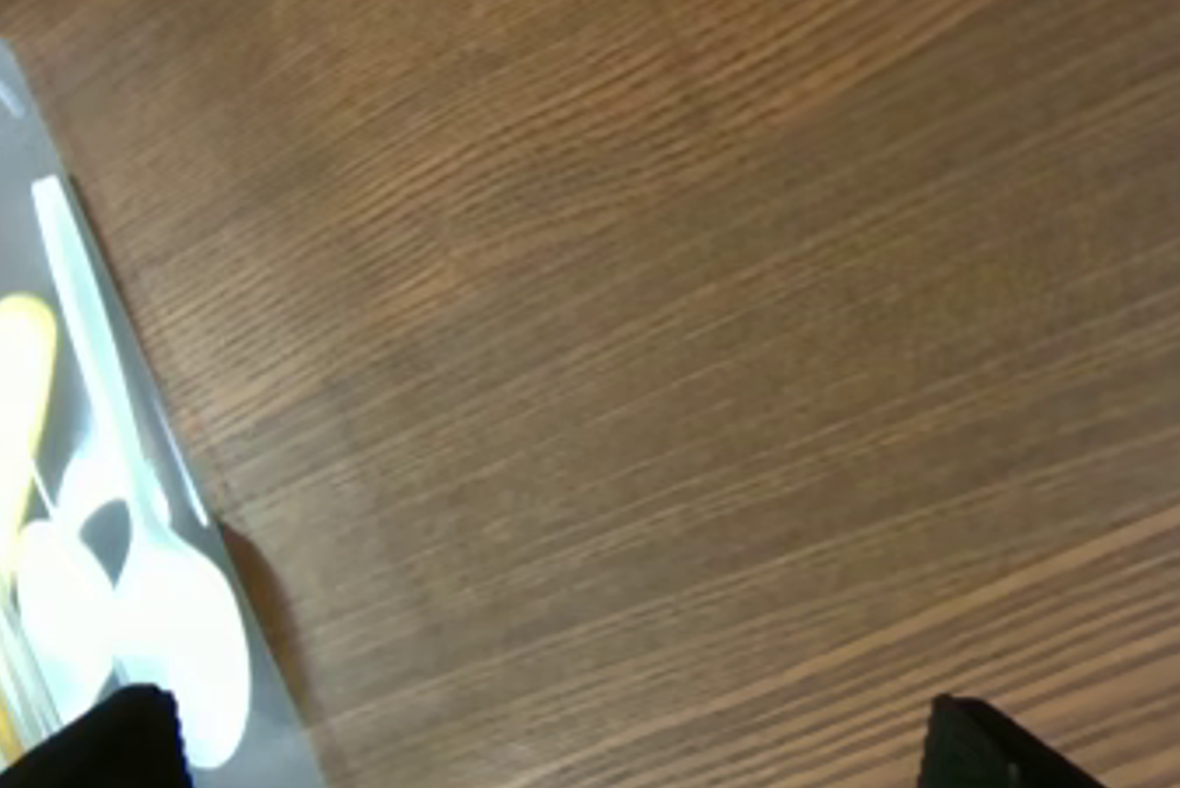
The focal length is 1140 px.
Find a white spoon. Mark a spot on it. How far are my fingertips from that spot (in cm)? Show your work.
Where the fingertips would meet: at (547, 747), depth ~ 9.5 cm
White spoon: at (183, 635), depth ~ 30.6 cm
Ahead = object depth - fingertip depth = 30.6 - 9.5 = 21.1 cm
Right of the fingertips ~ -9.8 cm
Down from the fingertips ~ 4.8 cm
Total distance = sqrt(ahead**2 + right**2 + down**2) = sqrt(21.1**2 + (-9.8)**2 + 4.8**2) = 23.8 cm
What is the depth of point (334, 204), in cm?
30.3
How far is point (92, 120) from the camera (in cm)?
31.9
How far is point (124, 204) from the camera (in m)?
0.32
